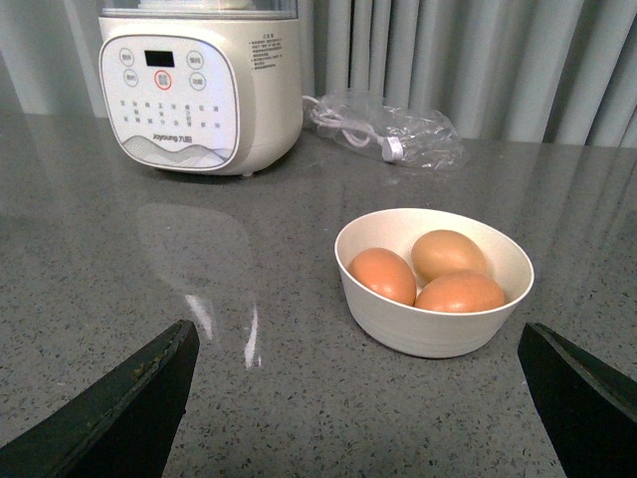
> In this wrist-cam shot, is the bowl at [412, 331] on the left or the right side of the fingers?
right
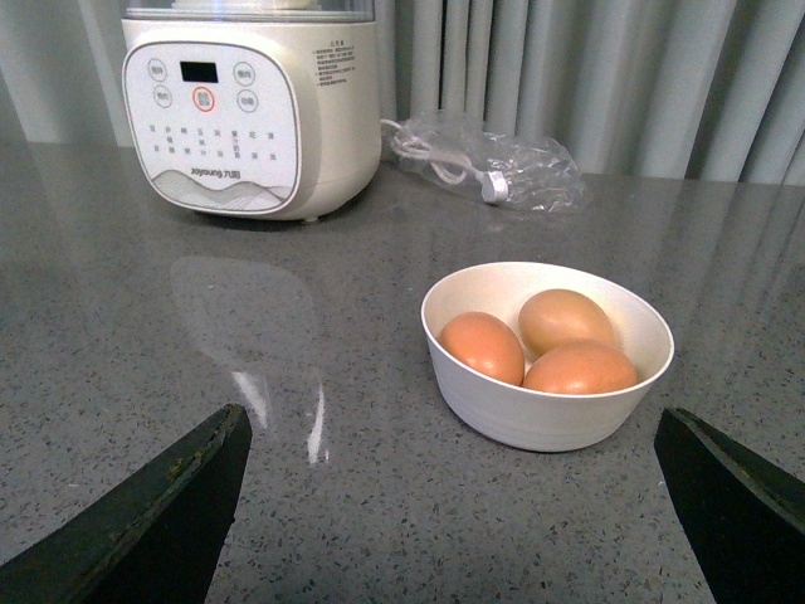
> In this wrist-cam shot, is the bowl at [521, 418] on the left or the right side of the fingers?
right
